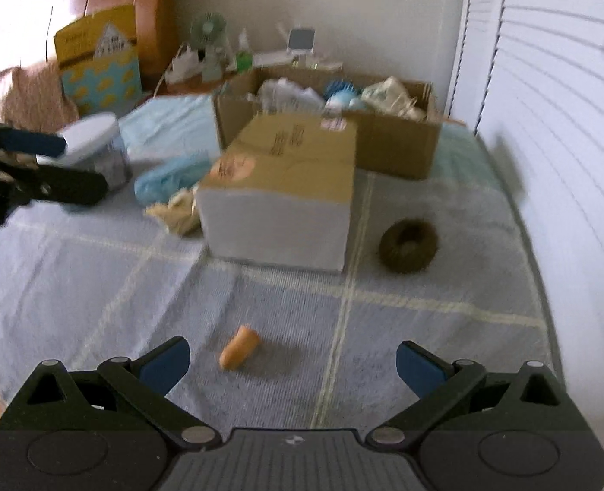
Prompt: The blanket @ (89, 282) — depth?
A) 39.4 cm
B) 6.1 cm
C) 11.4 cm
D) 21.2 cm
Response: D

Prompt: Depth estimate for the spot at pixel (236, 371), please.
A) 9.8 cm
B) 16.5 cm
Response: B

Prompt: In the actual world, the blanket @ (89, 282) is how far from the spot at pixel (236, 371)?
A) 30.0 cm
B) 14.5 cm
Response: B

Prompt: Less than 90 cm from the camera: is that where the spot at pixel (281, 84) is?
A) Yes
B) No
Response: A

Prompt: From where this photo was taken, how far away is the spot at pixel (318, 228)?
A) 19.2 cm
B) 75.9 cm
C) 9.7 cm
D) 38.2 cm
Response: A

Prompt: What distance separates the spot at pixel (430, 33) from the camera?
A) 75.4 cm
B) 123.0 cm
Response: A

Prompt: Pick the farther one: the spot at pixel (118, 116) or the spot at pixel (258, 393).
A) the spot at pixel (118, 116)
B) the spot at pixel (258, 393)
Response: A

